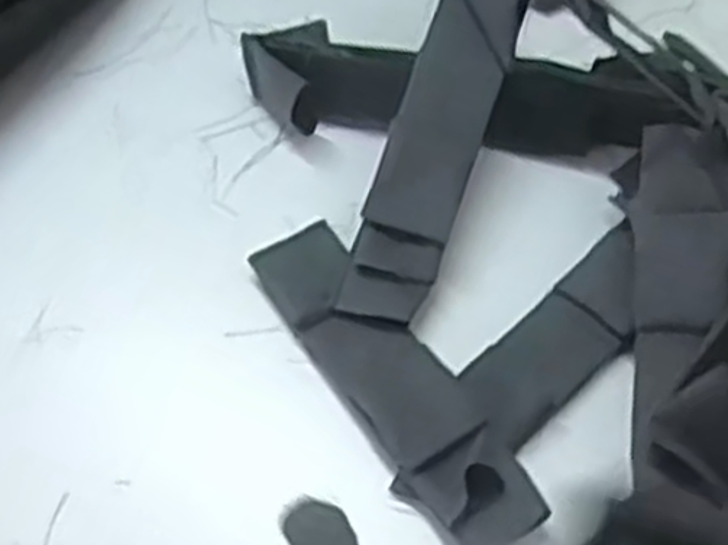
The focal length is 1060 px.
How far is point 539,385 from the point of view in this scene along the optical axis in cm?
49.4

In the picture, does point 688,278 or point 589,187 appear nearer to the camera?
point 688,278

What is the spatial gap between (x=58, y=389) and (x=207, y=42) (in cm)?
24.9

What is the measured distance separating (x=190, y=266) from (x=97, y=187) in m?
0.082

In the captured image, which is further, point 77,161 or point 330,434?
point 77,161

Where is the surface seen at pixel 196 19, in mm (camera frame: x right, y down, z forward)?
(-104, -157, 683)

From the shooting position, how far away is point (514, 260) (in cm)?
54.9

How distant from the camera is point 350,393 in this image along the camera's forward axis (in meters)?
0.509

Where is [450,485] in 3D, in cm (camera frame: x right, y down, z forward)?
(3.9, 9.5, 46.8)

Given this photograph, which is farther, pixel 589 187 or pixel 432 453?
pixel 589 187

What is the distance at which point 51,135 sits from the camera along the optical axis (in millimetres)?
636

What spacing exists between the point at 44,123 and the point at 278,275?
0.621ft

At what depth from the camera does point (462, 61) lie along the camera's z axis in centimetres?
56.2

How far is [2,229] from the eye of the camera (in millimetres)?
597

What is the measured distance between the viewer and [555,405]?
1.611ft

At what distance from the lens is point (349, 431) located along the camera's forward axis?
500 millimetres

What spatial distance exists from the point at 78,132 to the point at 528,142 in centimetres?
25.9

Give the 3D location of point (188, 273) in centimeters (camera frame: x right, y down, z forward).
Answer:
(-9.1, 0.1, 56.3)

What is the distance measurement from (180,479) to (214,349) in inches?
2.70

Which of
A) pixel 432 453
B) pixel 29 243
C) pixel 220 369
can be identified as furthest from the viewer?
pixel 29 243

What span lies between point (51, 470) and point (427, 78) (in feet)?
0.887

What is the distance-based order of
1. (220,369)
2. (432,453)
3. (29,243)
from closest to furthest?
(432,453) → (220,369) → (29,243)

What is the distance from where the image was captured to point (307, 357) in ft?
1.733
